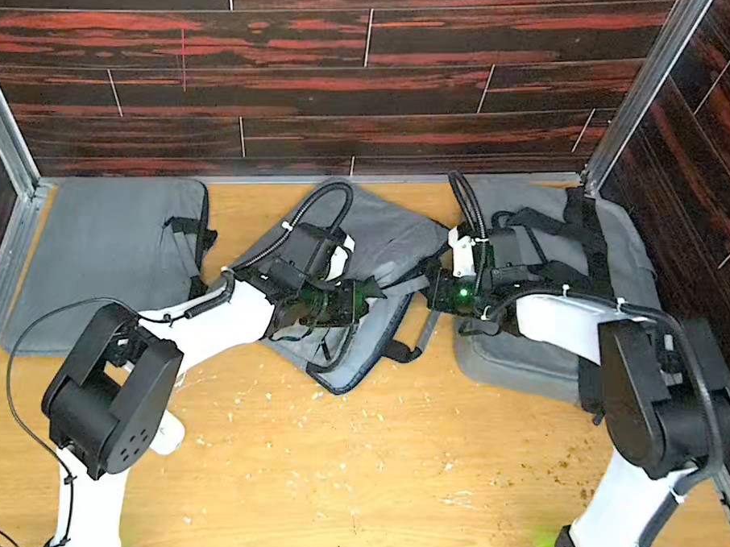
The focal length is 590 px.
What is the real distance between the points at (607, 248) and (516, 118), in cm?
29.4
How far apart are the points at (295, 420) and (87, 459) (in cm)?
43.7
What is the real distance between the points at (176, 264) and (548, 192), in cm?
70.7
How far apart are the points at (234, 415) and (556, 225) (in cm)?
66.1
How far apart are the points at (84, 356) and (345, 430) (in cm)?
49.2
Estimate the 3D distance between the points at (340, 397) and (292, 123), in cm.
52.0
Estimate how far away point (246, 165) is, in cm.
120.6
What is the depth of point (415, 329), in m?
0.992
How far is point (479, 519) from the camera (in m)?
0.817
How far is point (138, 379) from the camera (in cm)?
50.8
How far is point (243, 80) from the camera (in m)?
1.043
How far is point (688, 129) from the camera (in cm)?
96.8
